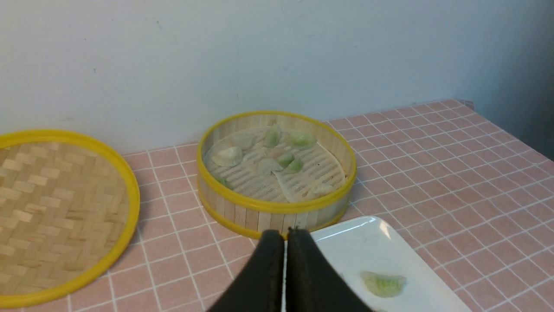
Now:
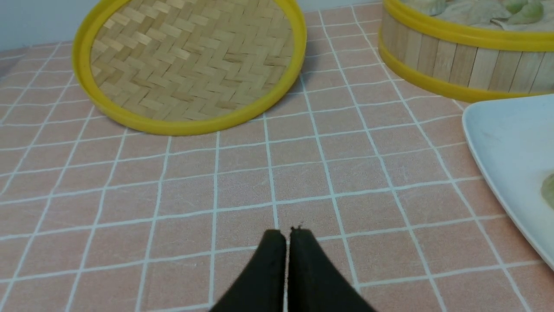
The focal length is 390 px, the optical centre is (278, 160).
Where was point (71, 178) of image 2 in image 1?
out of view
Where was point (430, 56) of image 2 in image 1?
[232, 212]
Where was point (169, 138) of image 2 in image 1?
[22, 310]
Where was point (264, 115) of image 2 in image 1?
[108, 271]
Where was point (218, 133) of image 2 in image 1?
[68, 297]
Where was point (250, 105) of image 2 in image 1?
[96, 266]
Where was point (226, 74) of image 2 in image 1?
[70, 234]
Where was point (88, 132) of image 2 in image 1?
out of view
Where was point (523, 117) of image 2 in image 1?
hidden
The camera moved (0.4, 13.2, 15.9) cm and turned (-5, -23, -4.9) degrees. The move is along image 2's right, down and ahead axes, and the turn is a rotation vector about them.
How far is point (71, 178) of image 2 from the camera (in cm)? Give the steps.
Match in image 1: out of view, so can't triangulate
Estimated depth ≈ 35.6 cm
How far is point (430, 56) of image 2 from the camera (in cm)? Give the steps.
Match in image 1: (232, 212)
Lens distortion: small
Corrected for the turn = (232, 212) rotated by (5, 23, 4.9) degrees = (388, 181)
Shift in y = 181 − 56 = 125 px
Pixels from centre = 181 − 160 = 21 px
Depth = (focal length × move down − pixels from centre × move ahead) ÷ shift = (390 × 13.2 − 21 × 15.9) ÷ 125 = (5148 − 333.9) ÷ 125 = 4814.1 ÷ 125 = 38.5 cm
